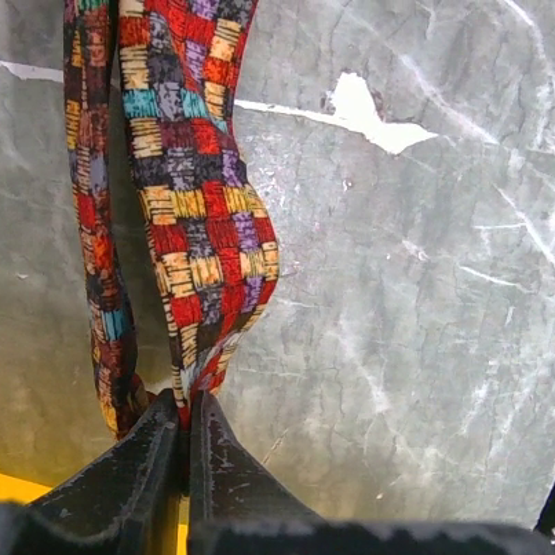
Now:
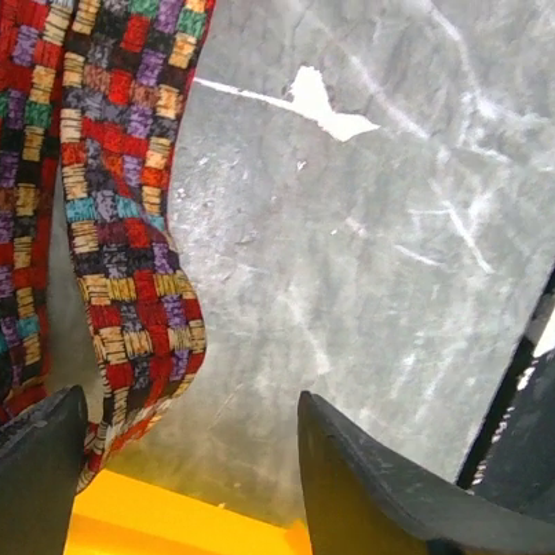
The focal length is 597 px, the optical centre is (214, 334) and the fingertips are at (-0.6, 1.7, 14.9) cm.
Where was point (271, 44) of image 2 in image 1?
[304, 51]
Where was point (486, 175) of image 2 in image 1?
out of view
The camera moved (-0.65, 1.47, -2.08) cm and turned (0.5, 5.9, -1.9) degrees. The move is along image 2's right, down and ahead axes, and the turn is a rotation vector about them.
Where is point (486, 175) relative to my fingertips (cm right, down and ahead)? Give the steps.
Same point in image 1: out of view, so can't triangulate
Estimated depth: about 21.1 cm
Right of the camera = (x - centre x) * depth / focal length = (486 - 214) * 21.1 / 597 = 9.6 cm
Down from the camera = (y - centre y) * depth / focal length = (175 - 334) * 21.1 / 597 = -5.6 cm
From the fingertips = (right, down, depth) - fingertips = (9.6, -5.6, 21.1) - (-0.6, 1.7, 14.9) = (10.2, -7.3, 6.2) cm
Would closing now pinch that exact spot? no
